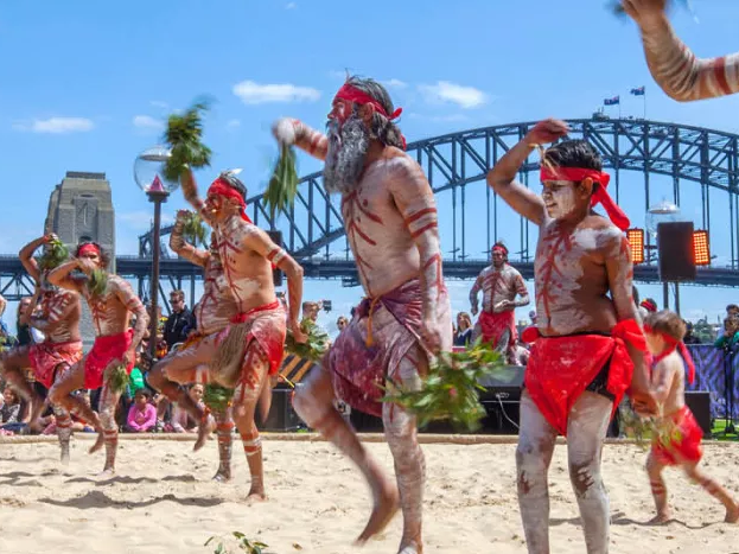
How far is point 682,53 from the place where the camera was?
3210 mm

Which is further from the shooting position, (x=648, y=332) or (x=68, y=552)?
(x=648, y=332)

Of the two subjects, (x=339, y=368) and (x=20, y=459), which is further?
(x=20, y=459)

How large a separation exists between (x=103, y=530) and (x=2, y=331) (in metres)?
5.94

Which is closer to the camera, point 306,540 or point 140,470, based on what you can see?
point 306,540

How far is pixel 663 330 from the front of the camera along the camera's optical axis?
21.0 ft

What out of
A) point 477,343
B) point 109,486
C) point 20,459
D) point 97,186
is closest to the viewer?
point 477,343

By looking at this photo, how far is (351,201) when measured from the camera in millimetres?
4907

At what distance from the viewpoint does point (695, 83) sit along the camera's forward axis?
10.6 feet

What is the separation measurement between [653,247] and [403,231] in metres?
12.5

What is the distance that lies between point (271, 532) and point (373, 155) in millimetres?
2052

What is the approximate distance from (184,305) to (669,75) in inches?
461

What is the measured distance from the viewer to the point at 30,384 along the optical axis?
34.4ft

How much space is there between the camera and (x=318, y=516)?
6478 millimetres

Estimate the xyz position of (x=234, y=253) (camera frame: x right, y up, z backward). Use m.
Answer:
(-0.80, 0.14, -7.11)

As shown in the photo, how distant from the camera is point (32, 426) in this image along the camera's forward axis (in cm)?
1186

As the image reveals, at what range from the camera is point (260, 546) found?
4.82 m

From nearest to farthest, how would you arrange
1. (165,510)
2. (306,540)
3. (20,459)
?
(306,540) < (165,510) < (20,459)

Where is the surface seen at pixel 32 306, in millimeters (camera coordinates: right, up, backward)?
(-2789, -246, -9916)

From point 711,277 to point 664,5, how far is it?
74.0 m

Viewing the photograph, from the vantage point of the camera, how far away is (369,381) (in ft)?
15.9

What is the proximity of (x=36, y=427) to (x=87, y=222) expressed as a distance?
53.8 feet

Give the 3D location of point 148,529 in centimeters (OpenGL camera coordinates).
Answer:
(-107, -123, -582)
